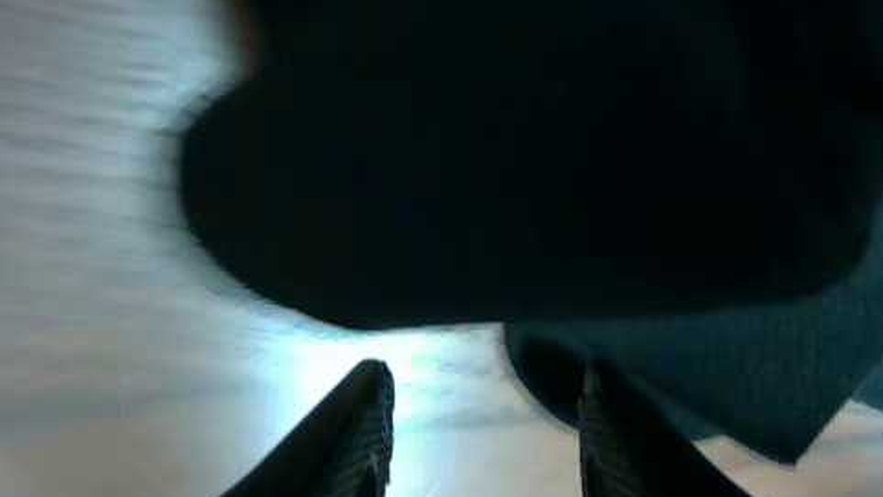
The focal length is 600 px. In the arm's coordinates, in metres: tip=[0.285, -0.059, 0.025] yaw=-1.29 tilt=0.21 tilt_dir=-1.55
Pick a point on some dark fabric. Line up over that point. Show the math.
Dark fabric: pixel (643, 118)
Spot straight below the gripper: (436, 254)
Offset right in the image ≈ 0.043 m
Offset up in the image ≈ 0.028 m
Image right, in the arm's axes = (cos(yaw), sin(yaw)) = (cos(-1.29), sin(-1.29)) = (0.277, -0.961)
Image up, in the arm's axes = (-sin(yaw), cos(yaw)) = (0.961, 0.277)
Move = offset right × image right + offset up × image up = 0.043 × (0.277, -0.961) + 0.028 × (0.961, 0.277) = (0.039, -0.034) m
New position = tip + move = (0.285, -0.059) + (0.039, -0.034) = (0.324, -0.093) m
Distance to move = √(0.039² + (-0.034)²) = 0.052 m
Lined up before the move (within 0.02 m)? 0.052 ≥ 0.02, so no
